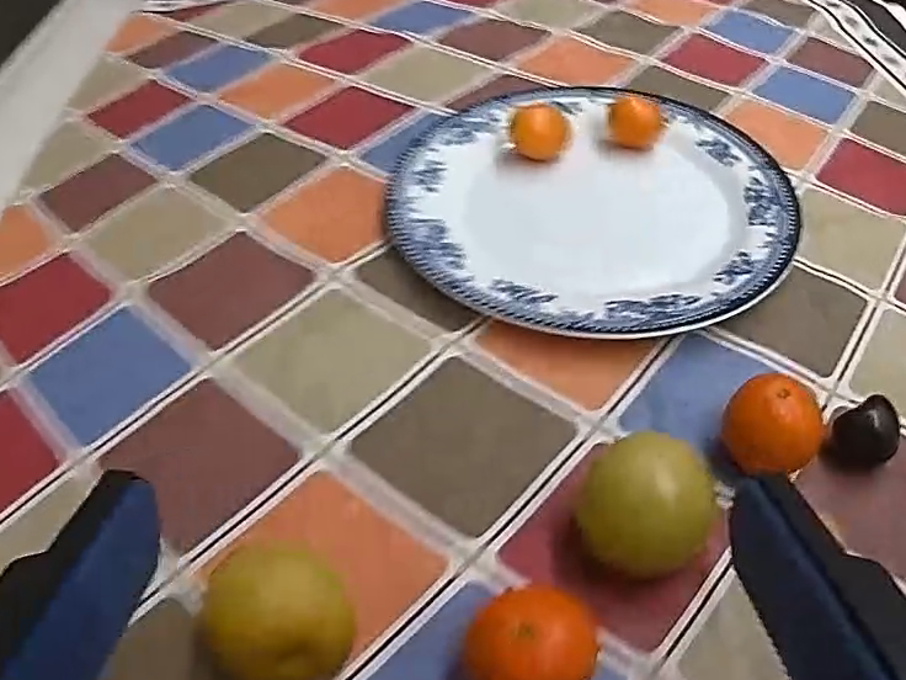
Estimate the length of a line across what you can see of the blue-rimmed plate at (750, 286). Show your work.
True span ≈ 21.3 cm
Edges: (388, 198), (800, 229)
Span in the image = √((800 - 388)² + (229 - 198)²) = 413 px
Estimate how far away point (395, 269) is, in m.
0.369
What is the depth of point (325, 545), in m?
0.259
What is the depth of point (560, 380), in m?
0.311
